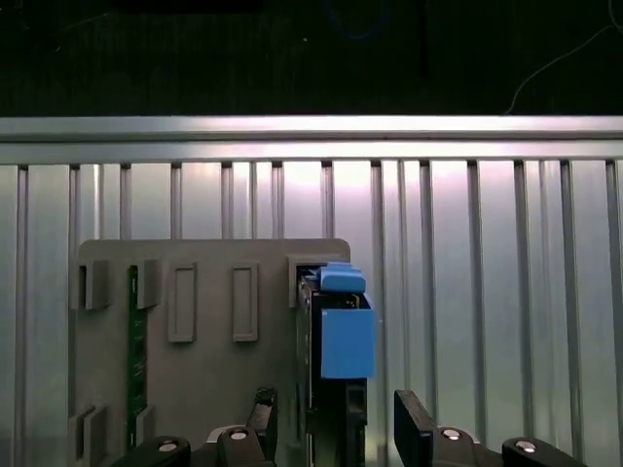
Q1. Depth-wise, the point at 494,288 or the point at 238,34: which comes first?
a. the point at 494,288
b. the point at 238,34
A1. a

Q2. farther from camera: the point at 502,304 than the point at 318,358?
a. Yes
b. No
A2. a

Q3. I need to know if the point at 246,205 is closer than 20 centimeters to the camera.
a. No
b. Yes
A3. a

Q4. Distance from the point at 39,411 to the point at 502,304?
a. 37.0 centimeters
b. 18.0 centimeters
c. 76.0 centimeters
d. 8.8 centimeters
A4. a

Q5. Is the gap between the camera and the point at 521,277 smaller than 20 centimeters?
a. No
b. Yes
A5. a

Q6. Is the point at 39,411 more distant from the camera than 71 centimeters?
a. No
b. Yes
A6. a

